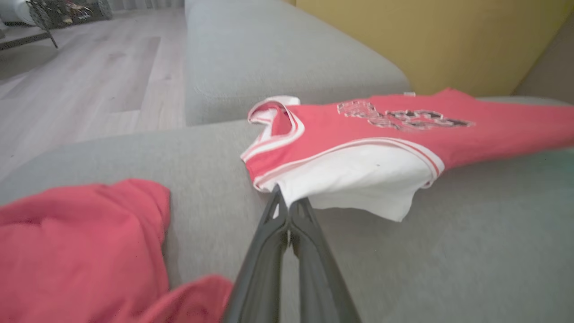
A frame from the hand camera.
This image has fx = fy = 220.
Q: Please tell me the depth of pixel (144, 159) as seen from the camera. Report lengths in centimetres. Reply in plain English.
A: Pixel (144, 159) lies at roughly 24.1 cm from the camera.
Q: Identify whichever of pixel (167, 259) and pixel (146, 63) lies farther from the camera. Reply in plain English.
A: As for pixel (167, 259) and pixel (146, 63), the farther away is pixel (146, 63).
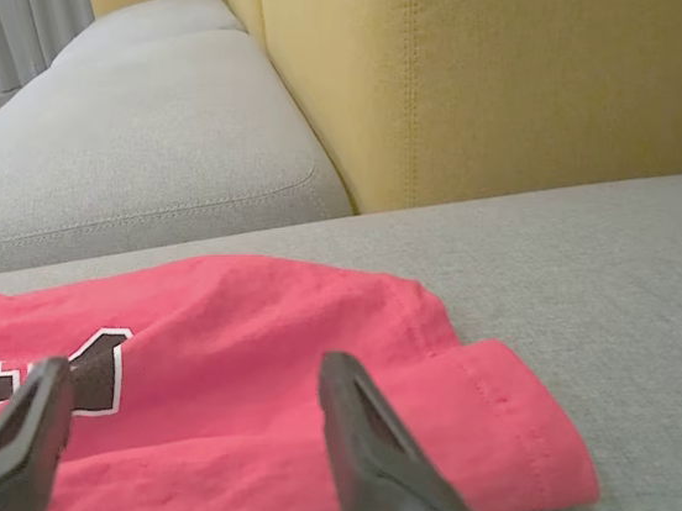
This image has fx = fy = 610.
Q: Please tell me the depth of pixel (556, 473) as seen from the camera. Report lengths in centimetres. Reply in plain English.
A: Pixel (556, 473) lies at roughly 19.6 cm from the camera.
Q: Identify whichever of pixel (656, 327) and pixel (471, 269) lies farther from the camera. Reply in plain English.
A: As for pixel (656, 327) and pixel (471, 269), the farther away is pixel (471, 269).
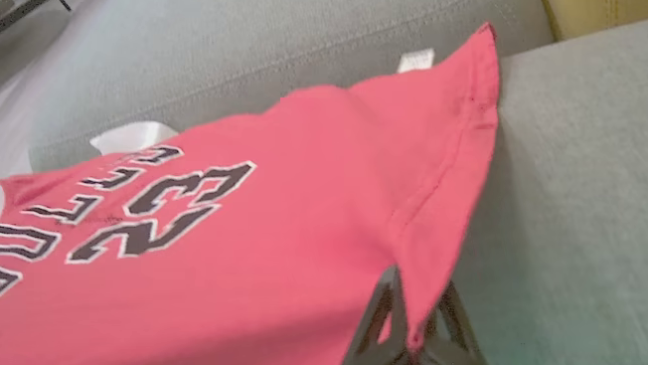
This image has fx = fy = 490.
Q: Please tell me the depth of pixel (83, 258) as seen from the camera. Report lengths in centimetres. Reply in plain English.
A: Pixel (83, 258) lies at roughly 23.7 cm from the camera.
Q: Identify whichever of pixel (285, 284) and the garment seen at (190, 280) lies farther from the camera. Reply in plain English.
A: As for pixel (285, 284) and the garment seen at (190, 280), the farther away is the garment seen at (190, 280).
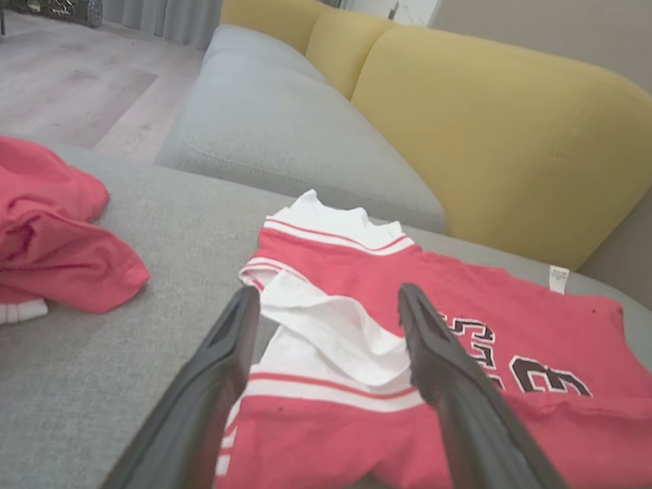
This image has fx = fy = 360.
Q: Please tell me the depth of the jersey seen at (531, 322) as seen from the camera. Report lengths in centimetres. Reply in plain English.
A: The jersey seen at (531, 322) lies at roughly 34.4 cm from the camera.
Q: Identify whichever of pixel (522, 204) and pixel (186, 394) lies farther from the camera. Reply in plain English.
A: As for pixel (522, 204) and pixel (186, 394), the farther away is pixel (522, 204).
